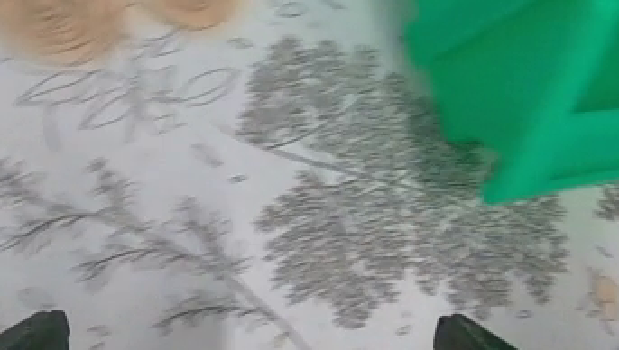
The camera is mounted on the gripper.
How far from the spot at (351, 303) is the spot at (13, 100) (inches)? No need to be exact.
Roughly 4 inches
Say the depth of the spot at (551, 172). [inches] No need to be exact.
Roughly 9 inches
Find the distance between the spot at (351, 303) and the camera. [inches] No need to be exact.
Roughly 9 inches
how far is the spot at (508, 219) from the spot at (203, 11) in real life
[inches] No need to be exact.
Roughly 5 inches
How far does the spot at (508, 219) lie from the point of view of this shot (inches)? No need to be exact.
Roughly 11 inches
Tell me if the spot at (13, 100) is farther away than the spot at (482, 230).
No
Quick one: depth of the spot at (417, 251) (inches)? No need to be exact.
Roughly 10 inches
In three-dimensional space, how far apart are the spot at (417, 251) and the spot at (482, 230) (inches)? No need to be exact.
Roughly 1 inch
